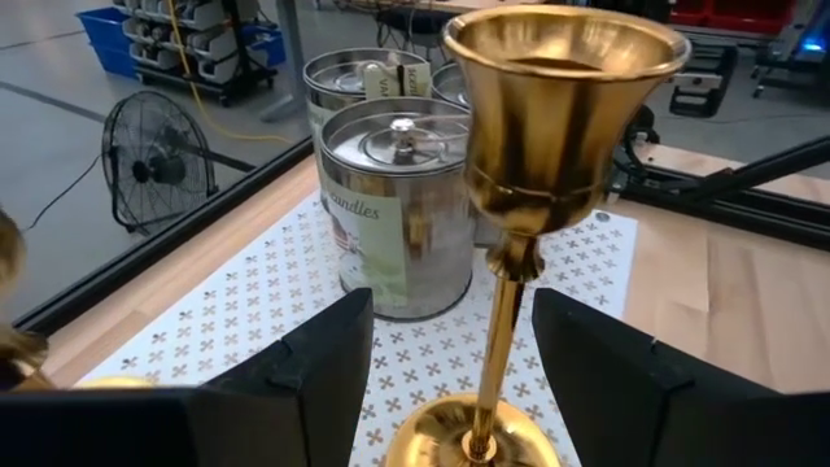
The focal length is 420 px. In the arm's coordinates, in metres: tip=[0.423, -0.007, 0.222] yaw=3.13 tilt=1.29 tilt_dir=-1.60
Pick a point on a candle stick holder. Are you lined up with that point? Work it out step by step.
Candle stick holder: pixel (564, 117)
Going straight down, the gripper lands at: (434, 458)
Error right in the picture ≈ 0.009 m
Error up in the picture ≈ -0.015 m (measured in the arm's xy plane; from this camera angle, the point appears above the landing spot)
Picture right, in the arm's axes = (cos(yaw), sin(yaw)) = (cos(3.13), sin(3.13)) = (-1.000, 0.012)
Picture up, in the arm's axes = (-sin(yaw), cos(yaw)) = (-0.012, -1.000)
Move = error right · picture right + error up · picture up = 0.009 · (-1.000, 0.012) + (-0.015) · (-0.012, -1.000) = (-0.009, 0.015) m
Goal = tip + move = (0.423, -0.007) + (-0.009, 0.015) = (0.414, 0.008) m
Distance to move = √((-0.009)² + 0.015²) = 0.017 m
Lined up (within 0.02 m)? 0.017 < 0.02, so yes
